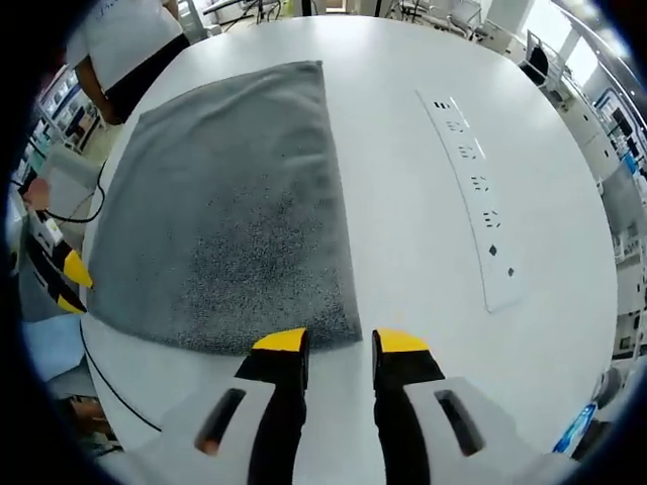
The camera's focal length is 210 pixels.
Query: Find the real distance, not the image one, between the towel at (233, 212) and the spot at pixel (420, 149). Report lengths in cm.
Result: About 19.3 cm.
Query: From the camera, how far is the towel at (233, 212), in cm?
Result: About 17.1 cm.
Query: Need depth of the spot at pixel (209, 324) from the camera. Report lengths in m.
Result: About 0.145 m.
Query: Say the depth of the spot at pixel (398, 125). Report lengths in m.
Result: About 0.207 m.
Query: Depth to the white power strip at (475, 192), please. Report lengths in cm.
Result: About 18.3 cm.
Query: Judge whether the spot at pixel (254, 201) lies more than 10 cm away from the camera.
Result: Yes.
